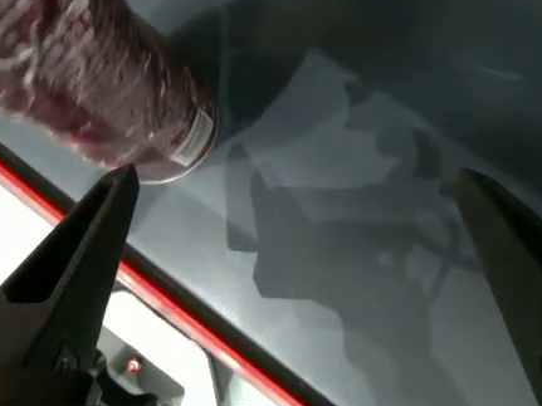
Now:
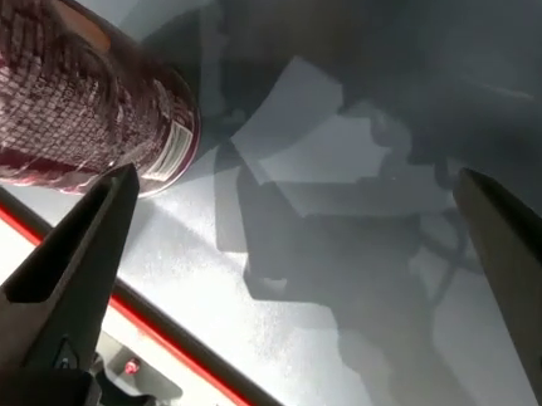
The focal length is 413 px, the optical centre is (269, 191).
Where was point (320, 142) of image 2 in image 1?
[333, 130]
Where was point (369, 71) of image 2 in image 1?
[380, 64]
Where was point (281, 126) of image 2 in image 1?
[296, 114]
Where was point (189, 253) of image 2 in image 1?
[208, 233]
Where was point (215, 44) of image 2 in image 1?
[235, 37]
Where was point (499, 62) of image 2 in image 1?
[502, 57]
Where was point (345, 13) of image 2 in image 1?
[357, 10]
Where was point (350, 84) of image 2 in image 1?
[362, 76]
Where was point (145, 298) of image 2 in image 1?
[165, 275]
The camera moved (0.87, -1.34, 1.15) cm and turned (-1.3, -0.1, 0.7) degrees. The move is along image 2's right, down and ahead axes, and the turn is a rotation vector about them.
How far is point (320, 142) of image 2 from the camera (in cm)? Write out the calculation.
In image 1: (333, 130)
Lens distortion: small
Without the rotation = (333, 130) rotated by (1.3, 0.1, -0.7) degrees = (333, 120)
Parallax in y = 120 - 142 = -22 px
Pixels from centre = 120 - 191 = -71 px
Depth = (focal length · move down - pixels from centre · move ahead) / parallax = (413 · (-1.34) - (-71) · 1.15) / (-22) = (-553.42 - (-81.65)) / (-22) = -471.77 / (-22) = 21.4 cm
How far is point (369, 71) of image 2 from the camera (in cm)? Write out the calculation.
In image 1: (380, 64)
Lens distortion: small
Without the rotation = (380, 64) rotated by (1.3, 0.1, -0.7) degrees = (380, 52)
Parallax in y = 52 - 71 = -19 px
Pixels from centre = 52 - 191 = -139 px
Depth = (focal length · move down - pixels from centre · move ahead) / parallax = (413 · (-1.34) - (-139) · 1.15) / (-19) = (-553.42 - (-159.85)) / (-19) = -393.57 / (-19) = 20.7 cm
